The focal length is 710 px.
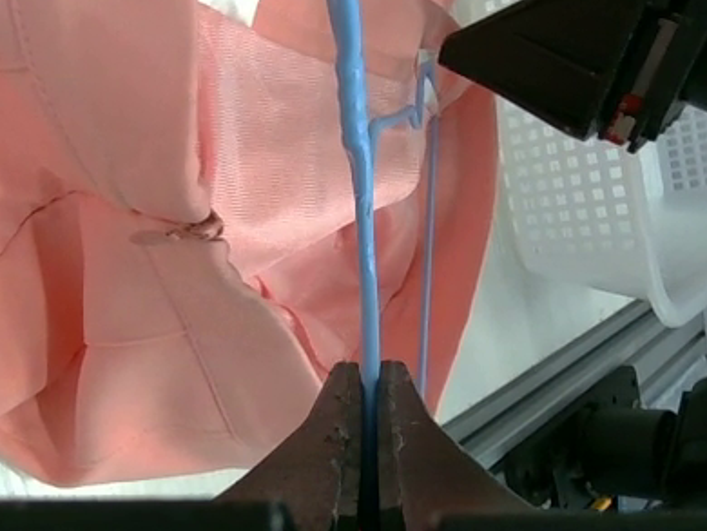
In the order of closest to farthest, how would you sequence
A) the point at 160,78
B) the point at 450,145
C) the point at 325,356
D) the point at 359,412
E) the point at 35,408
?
the point at 359,412
the point at 160,78
the point at 35,408
the point at 325,356
the point at 450,145

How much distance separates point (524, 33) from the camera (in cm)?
29.3

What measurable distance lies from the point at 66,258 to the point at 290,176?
0.272 feet

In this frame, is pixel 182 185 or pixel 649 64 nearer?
pixel 182 185

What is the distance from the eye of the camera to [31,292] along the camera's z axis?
229mm

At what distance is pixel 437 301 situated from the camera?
1.110 feet

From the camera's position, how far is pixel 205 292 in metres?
0.22

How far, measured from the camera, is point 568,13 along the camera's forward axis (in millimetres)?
279

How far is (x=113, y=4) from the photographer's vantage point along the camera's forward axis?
18.8cm

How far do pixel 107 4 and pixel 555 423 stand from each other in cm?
41.0

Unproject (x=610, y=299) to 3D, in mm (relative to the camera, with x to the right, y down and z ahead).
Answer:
(221, 30, 599)

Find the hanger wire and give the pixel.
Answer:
(347, 75)

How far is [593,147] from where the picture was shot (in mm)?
405

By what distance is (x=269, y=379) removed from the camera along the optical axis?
8.97 inches

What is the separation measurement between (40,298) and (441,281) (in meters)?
0.18

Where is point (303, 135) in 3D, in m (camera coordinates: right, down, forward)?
(-0.018, -0.048, 0.266)

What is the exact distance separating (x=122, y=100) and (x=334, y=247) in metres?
0.14

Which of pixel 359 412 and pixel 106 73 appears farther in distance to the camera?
pixel 106 73
